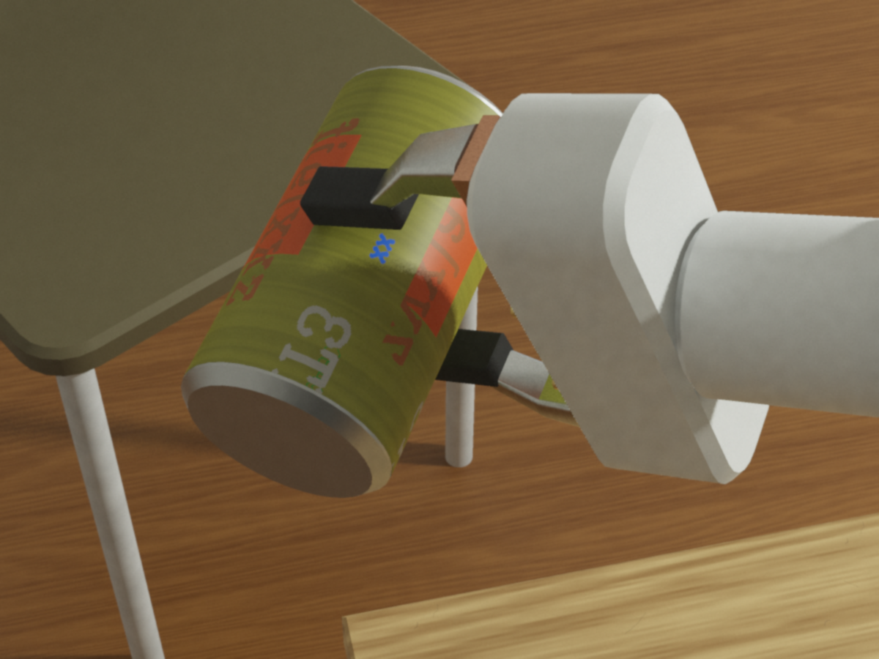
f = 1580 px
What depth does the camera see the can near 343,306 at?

439 millimeters

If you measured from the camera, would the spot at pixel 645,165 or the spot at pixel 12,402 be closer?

The spot at pixel 645,165

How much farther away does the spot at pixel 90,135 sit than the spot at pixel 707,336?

874 millimeters

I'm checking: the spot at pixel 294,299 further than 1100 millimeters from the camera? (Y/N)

N

